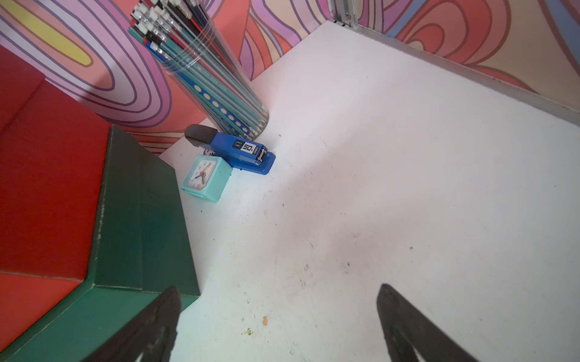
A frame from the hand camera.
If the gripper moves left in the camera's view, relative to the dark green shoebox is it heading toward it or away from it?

toward it

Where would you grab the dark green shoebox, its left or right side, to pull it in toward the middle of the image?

right

